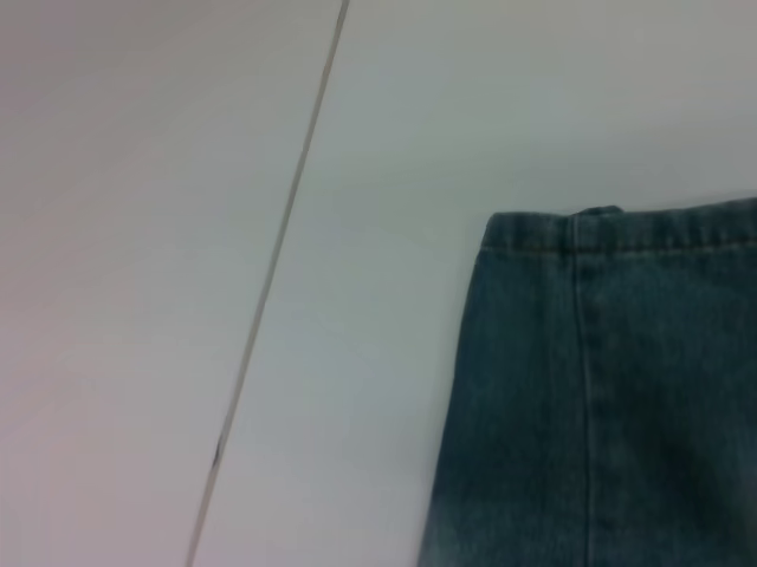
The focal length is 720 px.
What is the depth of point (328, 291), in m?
0.41
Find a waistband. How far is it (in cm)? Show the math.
Location: (603, 229)
Endpoints: (618, 208), (620, 252)
Size in pixels = √((620 - 618)² + (252 - 208)²) = 44 px
True size ≈ 2.1 cm
Depth = focal length · true size / size in pixels = 720 · 2.1 / 44 = 34.4 cm
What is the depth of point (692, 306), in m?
0.30
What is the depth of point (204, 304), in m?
0.45
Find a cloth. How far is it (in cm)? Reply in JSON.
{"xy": [600, 437], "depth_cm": 30.1}
